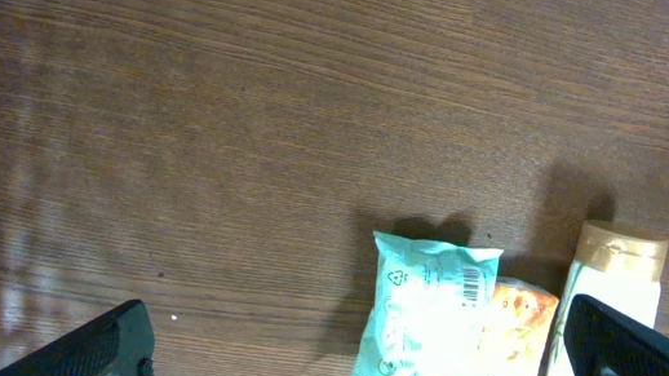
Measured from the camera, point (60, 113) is 25.6 cm away.
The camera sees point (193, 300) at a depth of 27.6 cm.
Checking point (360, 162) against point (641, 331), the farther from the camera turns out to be point (360, 162).
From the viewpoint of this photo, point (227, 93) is 25.8 cm away.
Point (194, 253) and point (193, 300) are 3.0 cm apart.
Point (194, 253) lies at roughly 27.1 cm from the camera.
